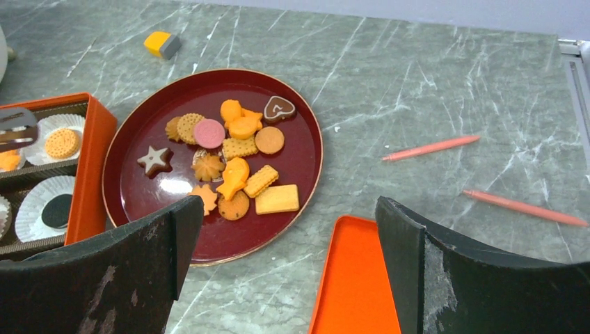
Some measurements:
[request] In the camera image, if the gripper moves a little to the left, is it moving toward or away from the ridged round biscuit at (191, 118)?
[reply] toward
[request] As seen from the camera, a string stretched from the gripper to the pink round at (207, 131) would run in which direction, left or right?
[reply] left
